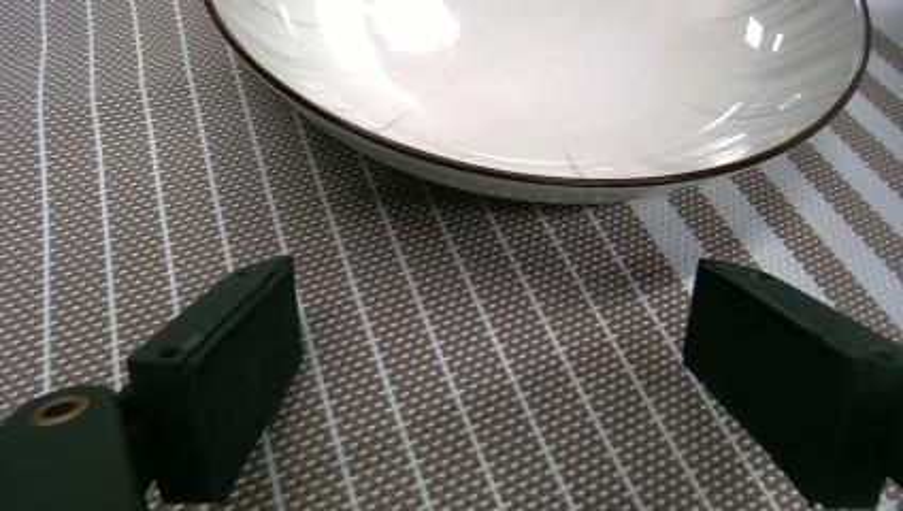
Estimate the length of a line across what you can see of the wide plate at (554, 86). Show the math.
True size ≈ 12.1 cm
Opposite edges: (290, 102), (846, 102)
Size in the image = 846 - 290 = 556 px
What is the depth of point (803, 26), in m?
0.132
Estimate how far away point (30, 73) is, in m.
0.131
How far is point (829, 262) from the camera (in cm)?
12.0
